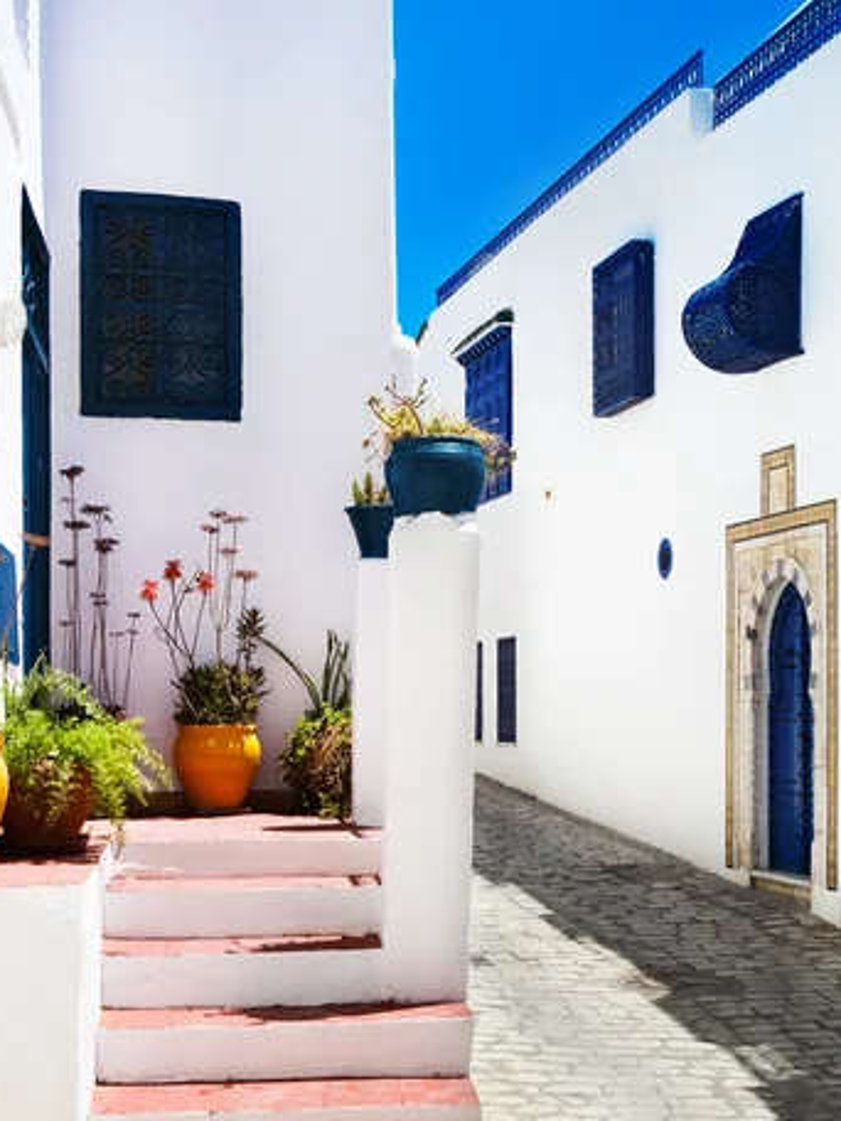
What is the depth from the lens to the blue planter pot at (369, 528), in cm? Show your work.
Edges: (369, 503), (369, 559)
True size parallel to the image plane: about 23.7 cm
Apparent size = 559 - 503 = 56 px
Focal length: about 1750 px
Depth = focal length * true size / apparent size = 1750 * 23.7 / 56 = 740.6 cm
